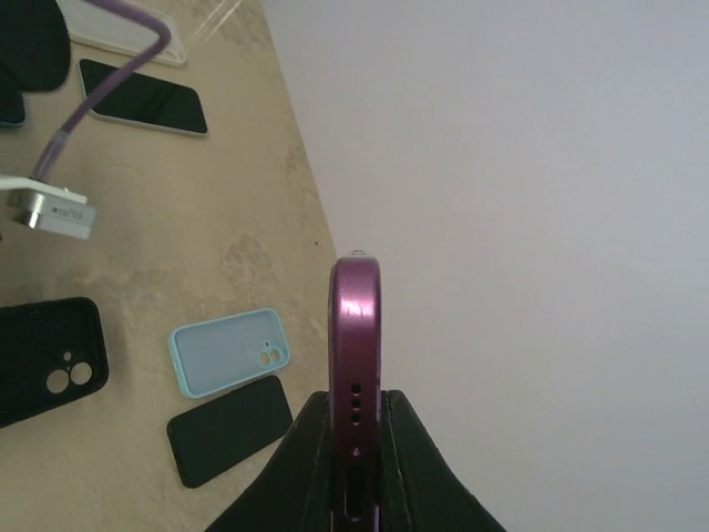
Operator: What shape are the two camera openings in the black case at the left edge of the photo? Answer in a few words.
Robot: Round circles
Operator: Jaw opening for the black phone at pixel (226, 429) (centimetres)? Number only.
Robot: 7
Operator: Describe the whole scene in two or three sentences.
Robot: A dark gripper holds a thin, shiny purple object edge-on in front of the camera. Behind it, a beige mottled surface is scattered with dark phone-like slabs, phone cases and a purple cable attached to a small silver and white device. A plain pale wall-like area fills the right side of the view.
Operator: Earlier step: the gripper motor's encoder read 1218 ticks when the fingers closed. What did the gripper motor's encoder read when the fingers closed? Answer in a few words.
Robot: 1218 ticks
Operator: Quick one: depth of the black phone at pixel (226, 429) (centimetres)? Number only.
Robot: 46
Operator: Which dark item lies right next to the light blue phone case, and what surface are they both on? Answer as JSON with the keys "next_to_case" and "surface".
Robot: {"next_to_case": "black phone-like slab", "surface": "beige tabletop"}
